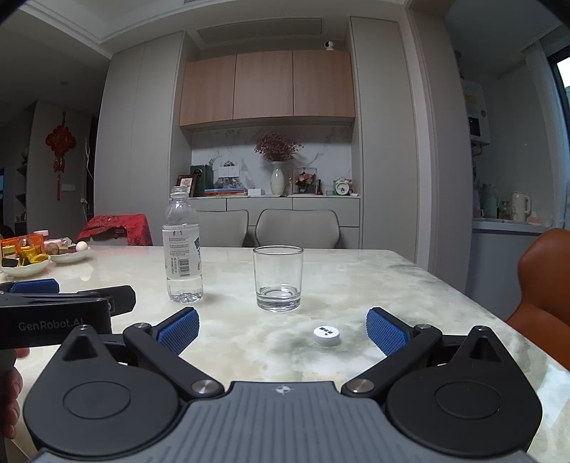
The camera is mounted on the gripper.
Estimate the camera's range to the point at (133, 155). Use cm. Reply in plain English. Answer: The depth of the point at (133, 155) is 163.0 cm.
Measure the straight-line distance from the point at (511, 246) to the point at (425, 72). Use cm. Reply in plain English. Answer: The straight-line distance between the point at (511, 246) and the point at (425, 72) is 144.8 cm.
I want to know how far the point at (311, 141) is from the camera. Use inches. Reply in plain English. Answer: The point at (311, 141) has a depth from the camera of 72.6 in.
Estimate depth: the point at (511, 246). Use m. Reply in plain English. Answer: Along the camera's viewing axis, the point at (511, 246) is 1.528 m out.
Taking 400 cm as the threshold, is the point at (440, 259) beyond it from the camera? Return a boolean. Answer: False
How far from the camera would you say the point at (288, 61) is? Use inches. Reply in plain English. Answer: The point at (288, 61) lies at roughly 61.1 in from the camera.
